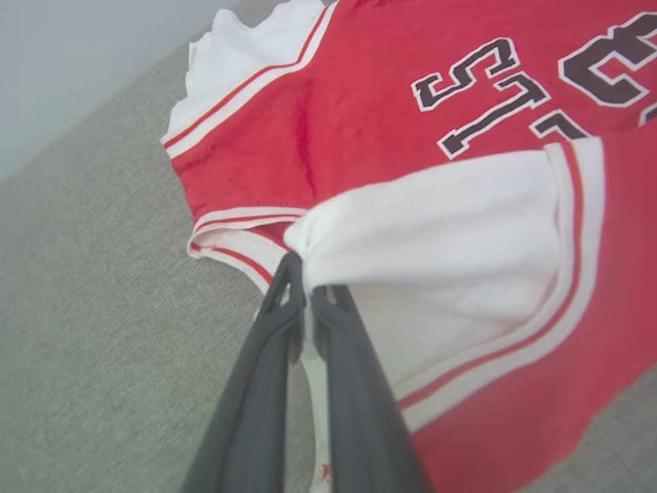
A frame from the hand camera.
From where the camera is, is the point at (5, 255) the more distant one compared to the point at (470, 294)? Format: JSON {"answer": true}
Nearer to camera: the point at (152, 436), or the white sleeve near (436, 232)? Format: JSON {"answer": "white sleeve near (436, 232)"}
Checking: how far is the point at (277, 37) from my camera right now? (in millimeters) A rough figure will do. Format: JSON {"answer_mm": 251}
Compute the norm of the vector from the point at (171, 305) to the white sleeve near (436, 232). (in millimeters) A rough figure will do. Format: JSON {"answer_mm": 150}
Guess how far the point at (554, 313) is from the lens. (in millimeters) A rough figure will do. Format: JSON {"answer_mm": 131}
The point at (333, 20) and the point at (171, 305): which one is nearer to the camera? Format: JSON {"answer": "point at (171, 305)"}
